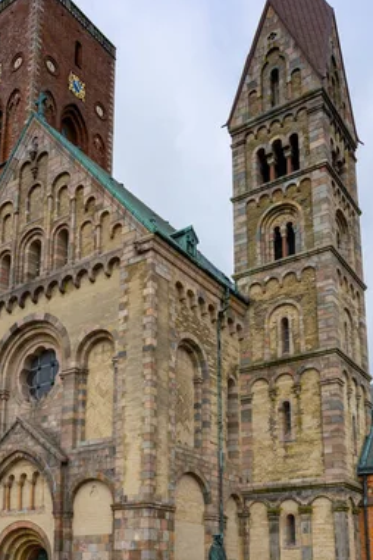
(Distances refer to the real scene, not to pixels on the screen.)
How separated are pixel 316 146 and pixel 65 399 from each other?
1564 cm

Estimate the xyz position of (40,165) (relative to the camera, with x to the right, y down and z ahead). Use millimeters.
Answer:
(-6204, -4855, 31692)

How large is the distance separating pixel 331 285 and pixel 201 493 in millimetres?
9884

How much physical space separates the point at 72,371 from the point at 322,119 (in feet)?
52.2

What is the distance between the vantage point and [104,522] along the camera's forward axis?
23.6 metres

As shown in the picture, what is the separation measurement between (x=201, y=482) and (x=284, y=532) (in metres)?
4.32

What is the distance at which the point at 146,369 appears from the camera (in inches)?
943

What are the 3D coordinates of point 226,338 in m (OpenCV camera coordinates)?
(1.65, 2.41, 30.60)

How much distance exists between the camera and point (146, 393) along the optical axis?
930 inches

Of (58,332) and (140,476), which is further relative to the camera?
(58,332)

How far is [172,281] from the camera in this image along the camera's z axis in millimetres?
26585

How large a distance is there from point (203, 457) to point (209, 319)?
18.0ft

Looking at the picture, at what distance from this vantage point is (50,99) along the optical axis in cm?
4711

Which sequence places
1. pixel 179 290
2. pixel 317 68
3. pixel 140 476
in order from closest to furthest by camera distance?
pixel 140 476 < pixel 179 290 < pixel 317 68

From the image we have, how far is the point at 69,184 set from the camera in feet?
98.4

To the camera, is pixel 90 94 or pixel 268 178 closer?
pixel 268 178

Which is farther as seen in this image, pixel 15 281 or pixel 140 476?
pixel 15 281

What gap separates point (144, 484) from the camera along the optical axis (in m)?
22.6

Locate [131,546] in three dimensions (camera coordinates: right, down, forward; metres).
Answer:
(-1.65, 8.01, 22.04)

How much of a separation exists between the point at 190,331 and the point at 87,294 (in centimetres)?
404

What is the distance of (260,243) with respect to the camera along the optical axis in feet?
109

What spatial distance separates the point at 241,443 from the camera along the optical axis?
29792 millimetres

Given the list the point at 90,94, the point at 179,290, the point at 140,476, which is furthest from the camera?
the point at 90,94
